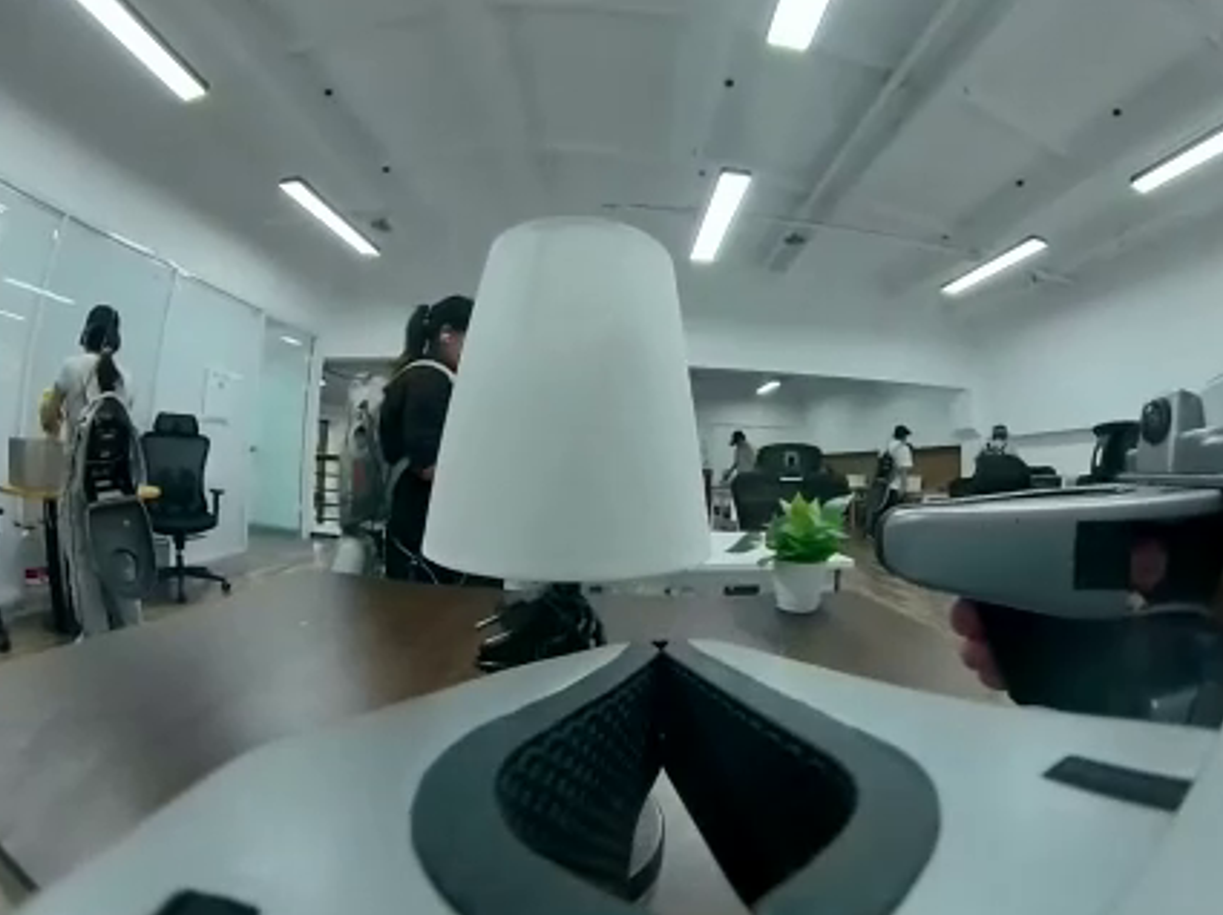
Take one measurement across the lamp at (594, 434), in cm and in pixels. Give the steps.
Actual size ≈ 13.2 cm
Edge pixels: (438, 454), (692, 422)
Apparent size = sqrt((692 - 438)^2 + (454 - 422)^2) = 256 px
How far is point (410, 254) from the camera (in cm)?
443.9
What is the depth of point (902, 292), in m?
4.993
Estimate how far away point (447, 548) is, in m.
0.192
